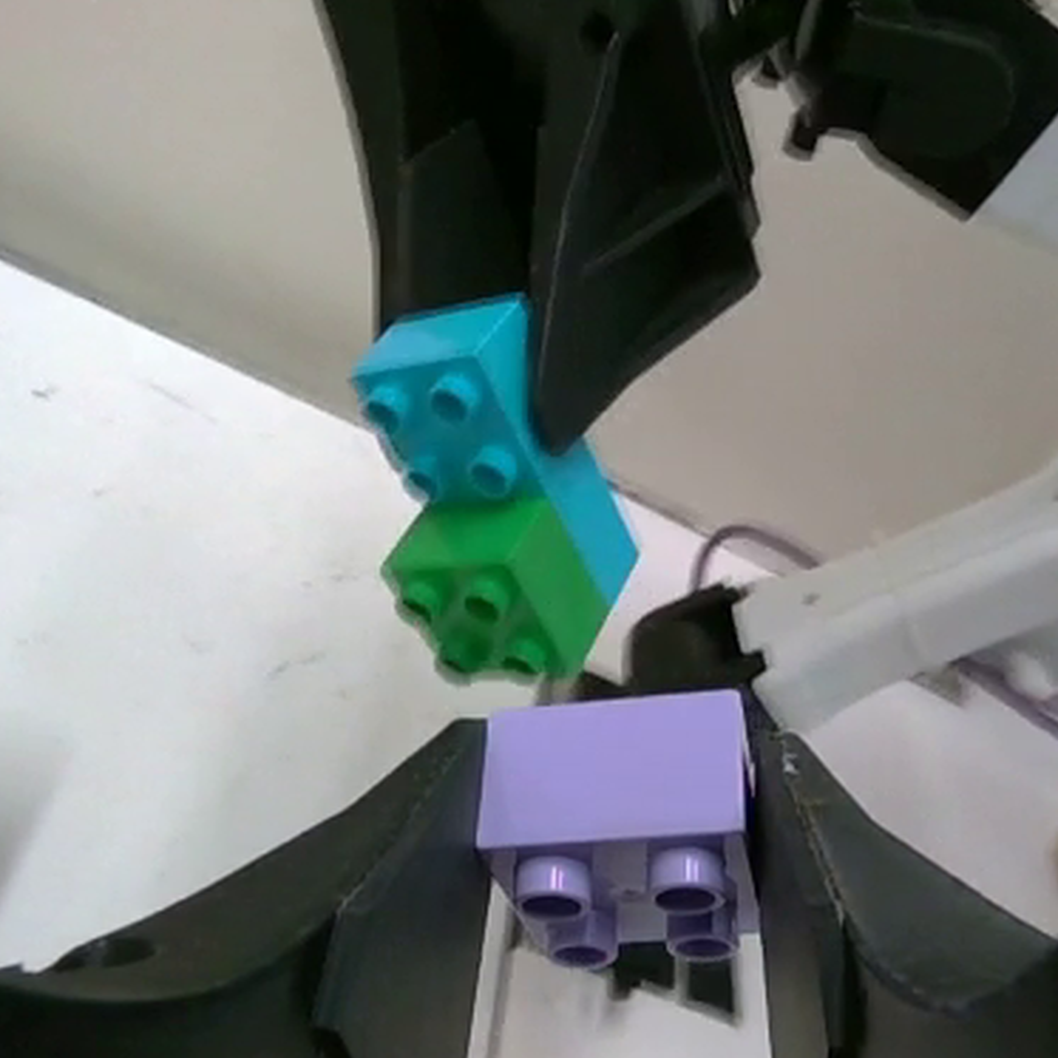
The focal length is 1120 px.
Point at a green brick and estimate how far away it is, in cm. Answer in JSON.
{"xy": [494, 585], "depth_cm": 20.7}
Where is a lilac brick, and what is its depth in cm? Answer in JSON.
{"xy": [614, 801], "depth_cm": 12.7}
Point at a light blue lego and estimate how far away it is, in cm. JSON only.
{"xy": [443, 381], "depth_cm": 20.0}
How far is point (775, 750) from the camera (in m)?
0.129
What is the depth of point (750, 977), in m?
0.069
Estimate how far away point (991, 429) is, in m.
0.808
